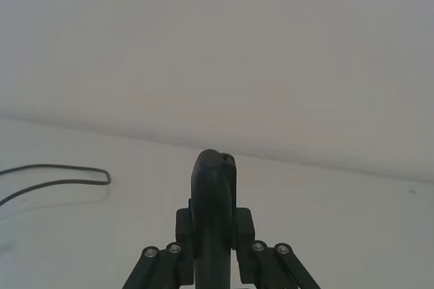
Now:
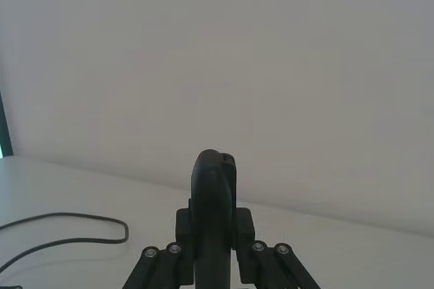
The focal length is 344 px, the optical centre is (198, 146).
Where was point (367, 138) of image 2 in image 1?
[329, 90]
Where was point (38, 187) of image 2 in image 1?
[9, 143]
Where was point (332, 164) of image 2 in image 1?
[297, 115]
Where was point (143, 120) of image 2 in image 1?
[116, 75]
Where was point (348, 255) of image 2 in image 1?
[310, 194]
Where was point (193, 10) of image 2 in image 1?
out of view
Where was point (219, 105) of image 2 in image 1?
[191, 59]
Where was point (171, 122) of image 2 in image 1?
[144, 77]
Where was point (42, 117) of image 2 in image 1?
[9, 74]
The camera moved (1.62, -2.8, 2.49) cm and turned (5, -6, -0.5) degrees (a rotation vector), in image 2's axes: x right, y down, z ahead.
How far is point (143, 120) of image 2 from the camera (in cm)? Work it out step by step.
In image 1: (116, 75)
Lens distortion: small
With the camera's turn undone = (116, 75) rotated by (-5, 6, 0.5) degrees = (155, 106)
Disparity in y = 106 - 120 = -14 px
Pixels from centre = 106 - 146 = -40 px
Depth = (focal length × move down - pixels from centre × move ahead) / disparity = (344 × (-2.8) - (-40) × 2.49) / (-14) = (-963.2 - (-99.6)) / (-14) = -863.6 / (-14) = 61.7 cm
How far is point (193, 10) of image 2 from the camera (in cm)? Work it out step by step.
In image 1: out of view, so can't triangulate
Depth ≈ 51.4 cm
